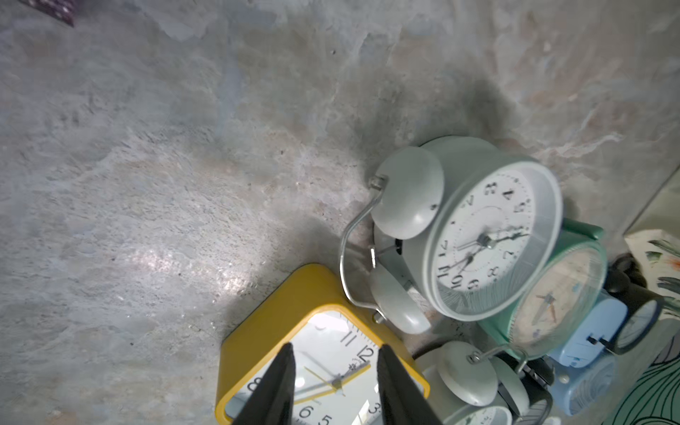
how much farther pixel (95, 319) is than pixel (56, 118): 1.2 inches.
the white twin-bell clock at (485, 228) ↔ pixel (56, 118) distance: 9.0 inches.
distance camera to the yellow square clock at (294, 305): 5.6 inches.
the white twin-bell clock at (485, 228) depth from viewpoint: 5.8 inches.
range to pixel (488, 232): 5.9 inches.
